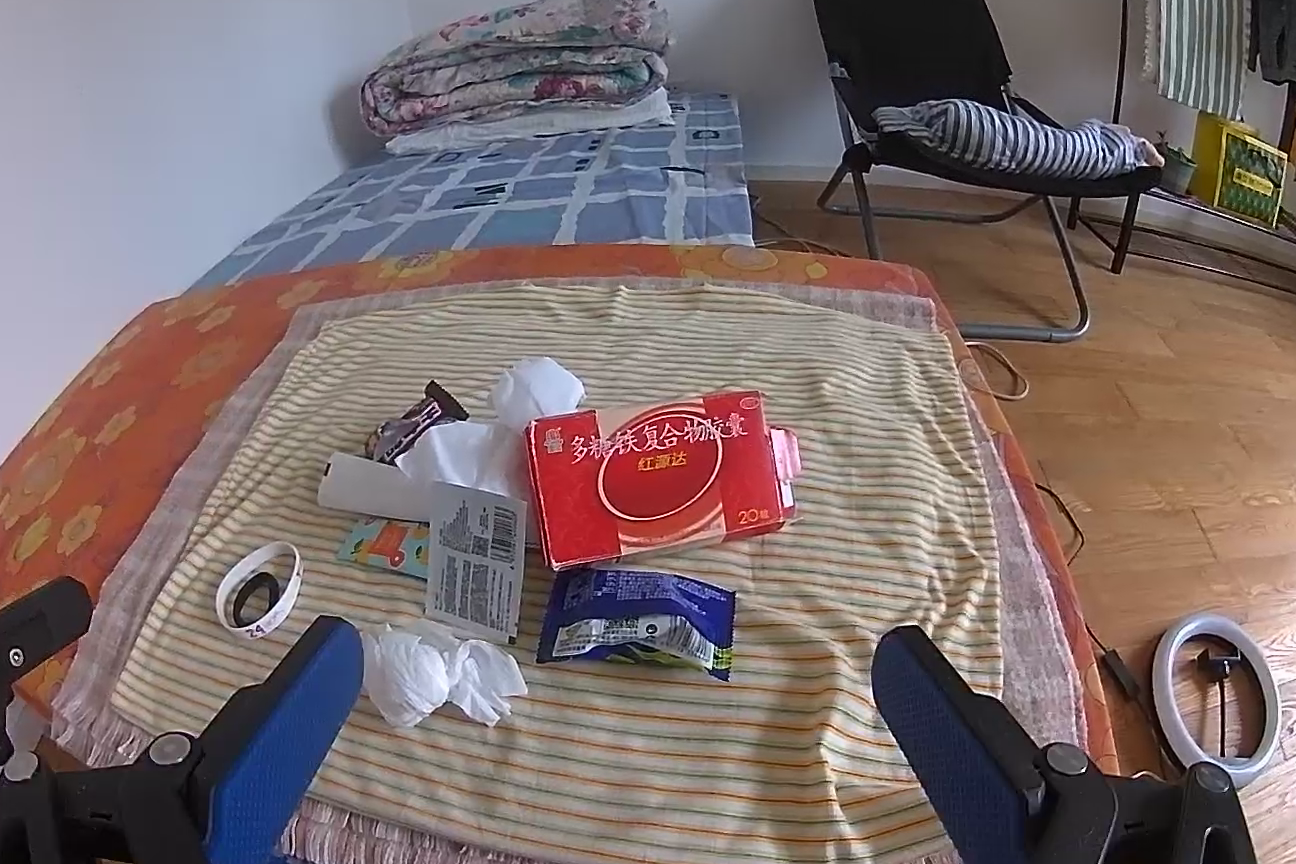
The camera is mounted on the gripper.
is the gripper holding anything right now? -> No, jaws are open and empty
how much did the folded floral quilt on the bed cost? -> Can't tell from the photo
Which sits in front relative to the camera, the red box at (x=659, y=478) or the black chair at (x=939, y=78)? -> the red box
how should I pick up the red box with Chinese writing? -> Grip it gently across its narrower sides and keep it level, since one end looks open and the contents could slide out.
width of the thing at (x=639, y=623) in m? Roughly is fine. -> 0.05m
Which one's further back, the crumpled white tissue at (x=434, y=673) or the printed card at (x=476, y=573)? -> the printed card
